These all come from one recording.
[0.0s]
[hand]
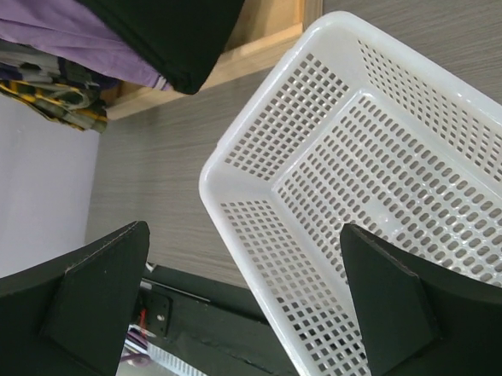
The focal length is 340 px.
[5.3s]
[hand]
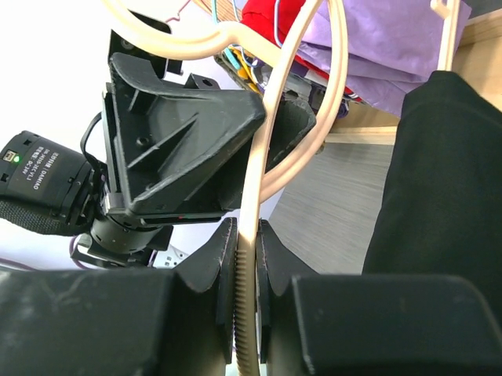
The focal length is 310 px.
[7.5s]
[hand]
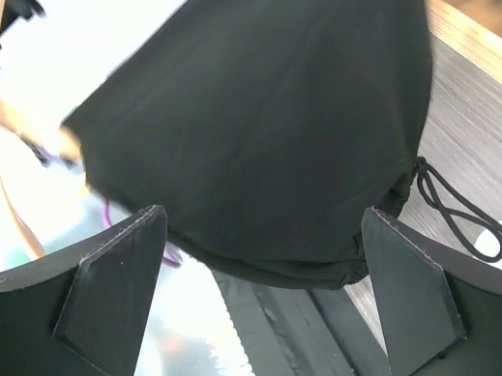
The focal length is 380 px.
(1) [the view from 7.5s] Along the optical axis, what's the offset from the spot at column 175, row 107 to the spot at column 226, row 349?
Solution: It's 281 mm farther away.
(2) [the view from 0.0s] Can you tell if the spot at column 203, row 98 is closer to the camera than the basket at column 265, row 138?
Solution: No
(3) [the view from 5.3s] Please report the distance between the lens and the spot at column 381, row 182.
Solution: 639 mm or so.
